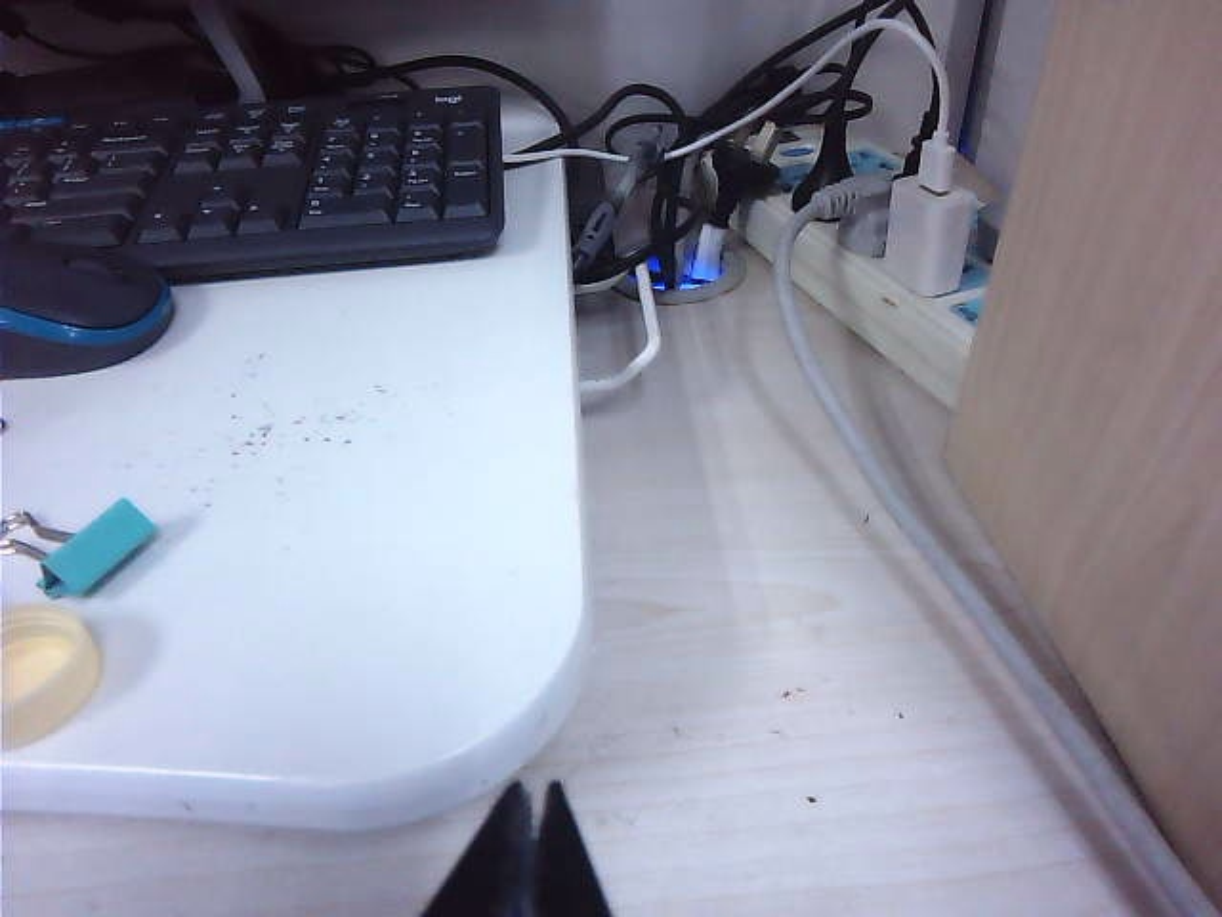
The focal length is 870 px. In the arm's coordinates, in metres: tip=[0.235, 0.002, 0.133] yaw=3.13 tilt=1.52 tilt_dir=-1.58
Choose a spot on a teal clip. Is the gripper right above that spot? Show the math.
Teal clip: at (96, 545)
Where the gripper would land: below the image
Offset right in the image ≈ -0.127 m
Offset up in the image ≈ 0.107 m
Image right, in the arm's axes = (cos(yaw), sin(yaw)) = (cos(3.13), sin(3.13)) = (-1.000, 0.012)
Image up, in the arm's axes = (-sin(yaw), cos(yaw)) = (-0.012, -1.000)
Move = offset right × image right + offset up × image up = -0.127 × (-1.000, 0.012) + 0.107 × (-0.012, -1.000) = (0.126, -0.109) m
New position = tip + move = (0.235, 0.002) + (0.126, -0.109) = (0.361, -0.107) m
Distance to move = √(0.126² + (-0.109)²) = 0.167 m
Lined up (within 0.02 m)? 0.167 ≥ 0.02, so no
